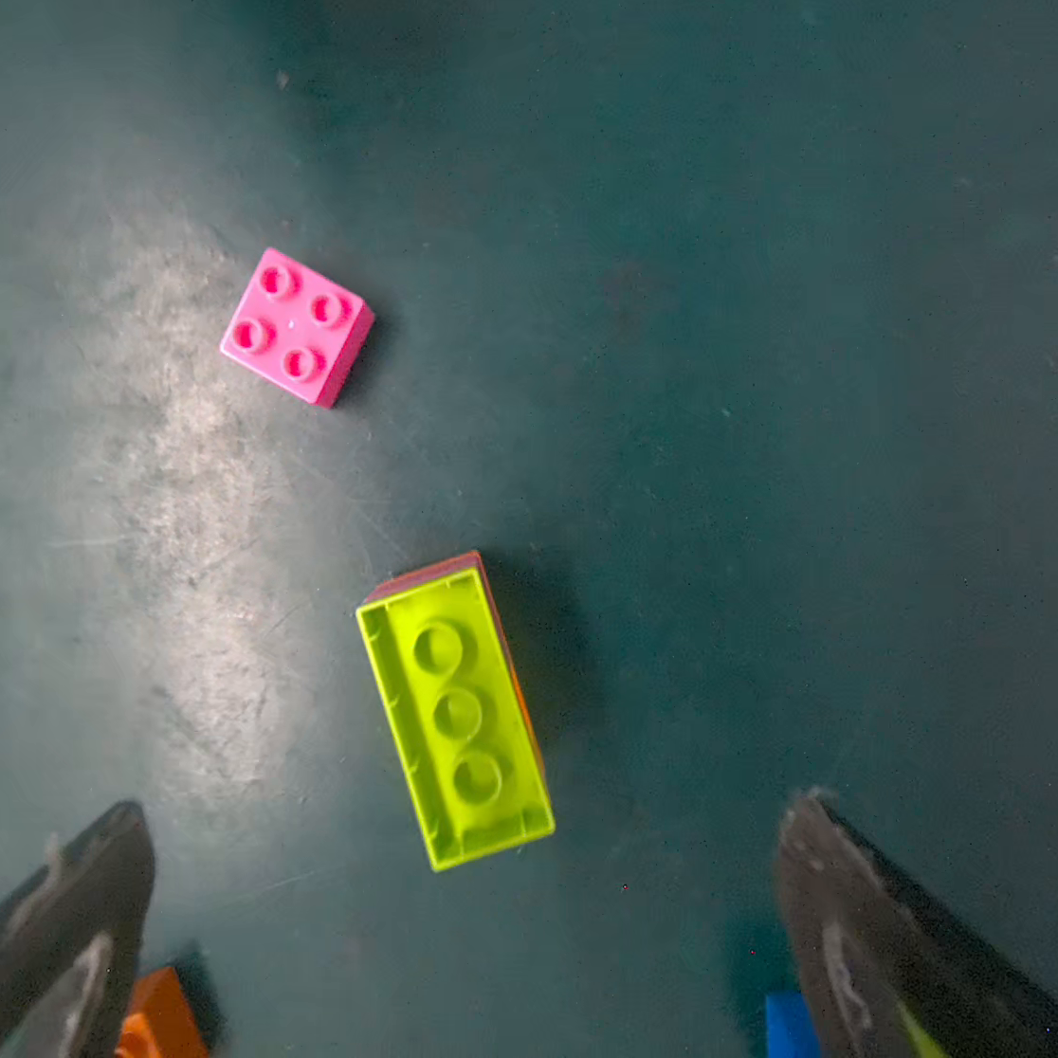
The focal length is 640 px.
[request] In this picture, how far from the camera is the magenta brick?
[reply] It's roughly 0.187 m from the lens.
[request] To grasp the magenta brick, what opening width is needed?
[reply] It's about 0.036 m across.
